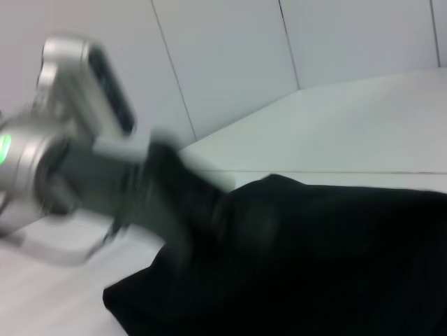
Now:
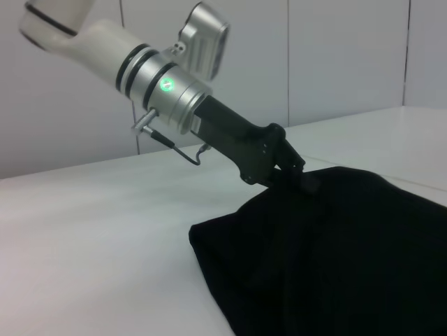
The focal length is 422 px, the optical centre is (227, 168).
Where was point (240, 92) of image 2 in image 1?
[136, 120]
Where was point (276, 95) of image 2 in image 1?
[175, 113]
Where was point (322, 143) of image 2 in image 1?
[228, 151]
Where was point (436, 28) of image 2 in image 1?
[306, 10]
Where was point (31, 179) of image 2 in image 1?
out of view
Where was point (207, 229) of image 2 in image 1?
[112, 289]
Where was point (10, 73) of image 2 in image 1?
out of view
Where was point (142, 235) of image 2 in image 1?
[43, 318]
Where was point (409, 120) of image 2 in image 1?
[306, 103]
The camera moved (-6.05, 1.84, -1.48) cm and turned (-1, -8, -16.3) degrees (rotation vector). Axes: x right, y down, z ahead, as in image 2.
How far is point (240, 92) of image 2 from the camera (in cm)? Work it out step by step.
Match in image 1: (136, 120)
Lens distortion: small
With the camera's turn undone = (136, 120) rotated by (1, 8, 16.3) degrees = (213, 98)
Shift in x = 213 - 240 = -27 px
Pixels from centre = 213 - 227 = -14 px
Depth = (focal length * move right - pixels from centre * move ahead) / shift = (422 * (-6.05) - (-14) * (-1.48)) / (-27) = (-2553.1 - 20.72) / (-27) = -2573.82 / (-27) = 95.3 cm
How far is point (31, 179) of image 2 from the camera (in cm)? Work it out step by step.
Match in image 1: out of view, so can't triangulate
Depth by eye: about 68.5 cm
